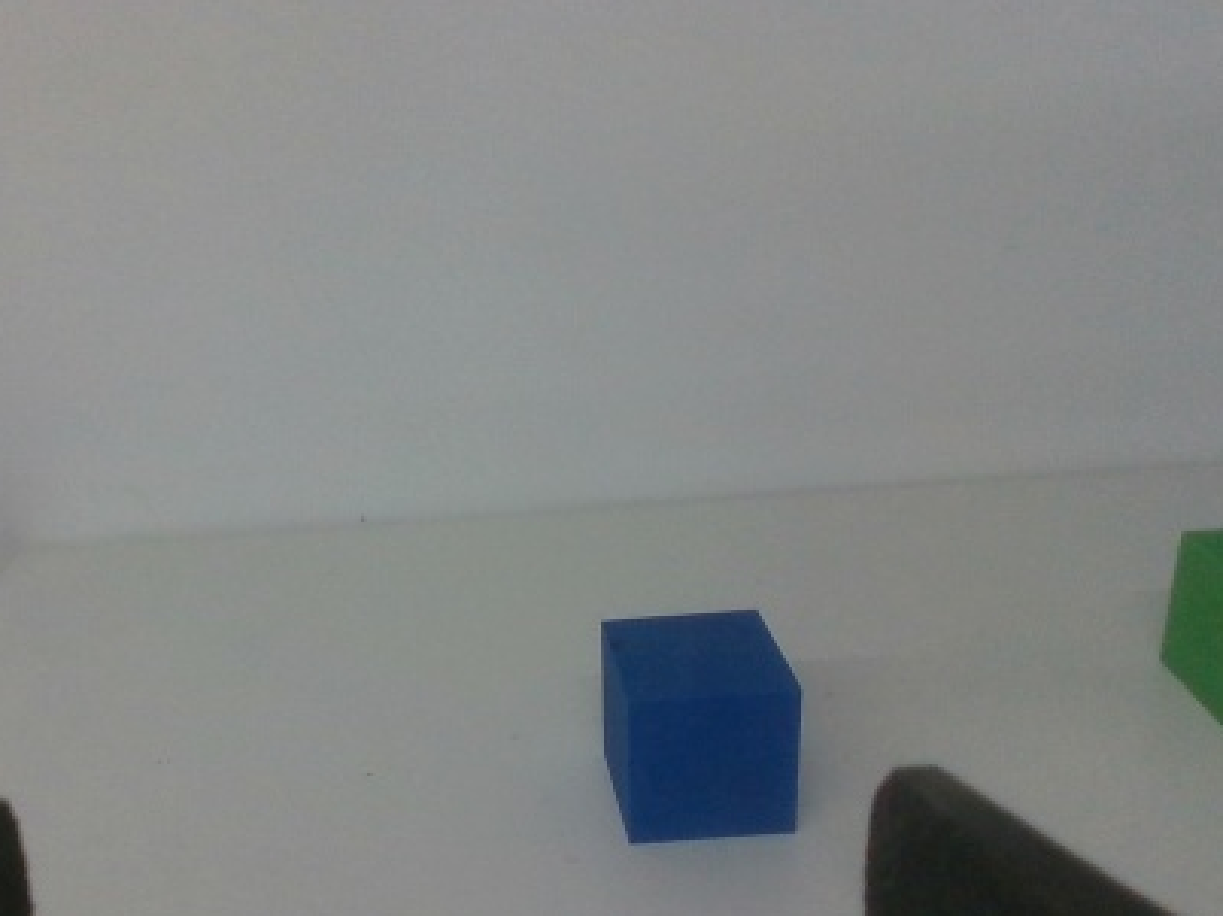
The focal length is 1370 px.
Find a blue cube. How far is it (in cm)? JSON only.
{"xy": [702, 687], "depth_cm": 40.7}
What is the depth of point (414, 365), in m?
0.63
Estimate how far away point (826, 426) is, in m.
0.64
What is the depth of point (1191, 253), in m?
0.61
